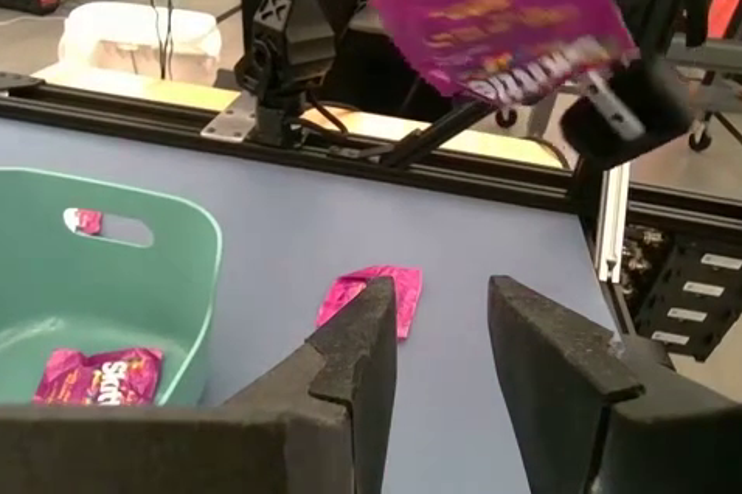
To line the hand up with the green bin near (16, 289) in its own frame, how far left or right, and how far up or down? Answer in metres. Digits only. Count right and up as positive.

(-0.271, -0.106)

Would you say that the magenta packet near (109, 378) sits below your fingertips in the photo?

yes

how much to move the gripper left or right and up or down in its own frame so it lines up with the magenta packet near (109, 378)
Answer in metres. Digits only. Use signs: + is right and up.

(-0.194, -0.150)

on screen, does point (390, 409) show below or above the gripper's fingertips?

below

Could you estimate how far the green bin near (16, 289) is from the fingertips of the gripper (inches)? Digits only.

14.1

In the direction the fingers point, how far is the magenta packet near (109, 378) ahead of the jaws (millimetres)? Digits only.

170

